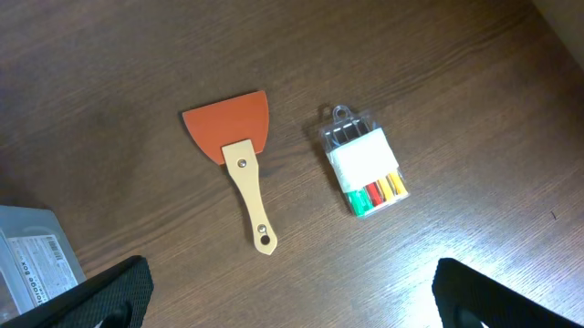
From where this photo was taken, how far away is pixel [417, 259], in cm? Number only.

34.5

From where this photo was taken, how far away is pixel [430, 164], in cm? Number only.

36.3

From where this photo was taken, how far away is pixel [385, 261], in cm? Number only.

34.2

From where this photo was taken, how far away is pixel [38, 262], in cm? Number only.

26.4

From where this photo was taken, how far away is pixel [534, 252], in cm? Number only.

35.4

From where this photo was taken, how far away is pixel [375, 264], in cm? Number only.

34.1

